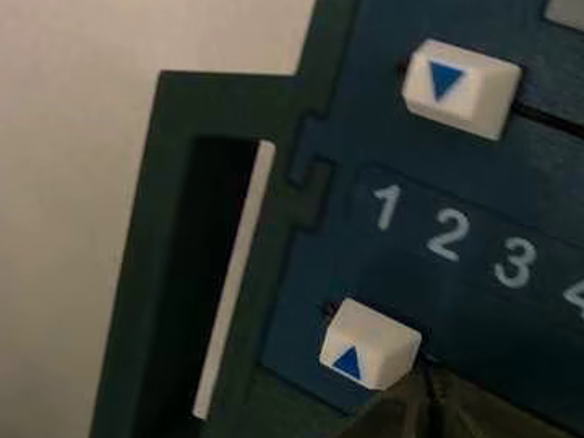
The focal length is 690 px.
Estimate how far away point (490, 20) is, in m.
0.129
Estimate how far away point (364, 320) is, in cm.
14.6
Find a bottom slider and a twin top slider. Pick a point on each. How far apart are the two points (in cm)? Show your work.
Bottom slider: pixel (373, 343), depth: about 14.0 cm
Twin top slider: pixel (459, 90), depth: about 11.9 cm
Gap across the image: about 4.8 cm
Depth gap = 14.0 - 11.9 = 2.1 cm
Distance = sqrt(gap across the image^2 + depth gap^2) = sqrt(4.8^2 + 2.1^2) = 5.2 cm
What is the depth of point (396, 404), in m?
0.118
